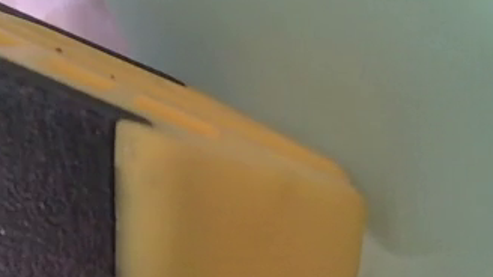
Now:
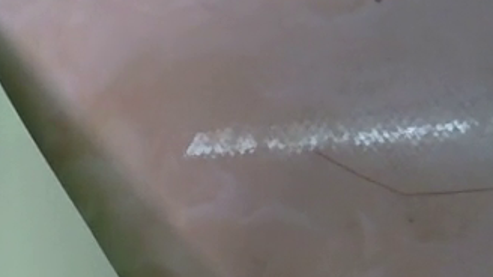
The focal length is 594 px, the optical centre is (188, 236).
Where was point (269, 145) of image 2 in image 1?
out of view
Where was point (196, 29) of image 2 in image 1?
out of view
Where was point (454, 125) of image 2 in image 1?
out of view
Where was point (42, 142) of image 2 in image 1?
out of view
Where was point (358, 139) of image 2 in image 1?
out of view
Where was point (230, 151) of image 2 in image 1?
out of view
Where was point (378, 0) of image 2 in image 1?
out of view
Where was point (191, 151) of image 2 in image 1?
out of view
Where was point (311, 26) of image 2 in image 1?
out of view
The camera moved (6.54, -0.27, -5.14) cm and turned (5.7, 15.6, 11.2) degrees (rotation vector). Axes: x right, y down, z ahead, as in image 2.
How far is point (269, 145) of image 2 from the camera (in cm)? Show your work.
Same point in image 1: out of view, so can't triangulate
Estimated depth ~ 9.5 cm
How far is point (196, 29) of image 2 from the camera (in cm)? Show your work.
Same point in image 1: out of view, so can't triangulate
Estimated depth ~ 9.8 cm
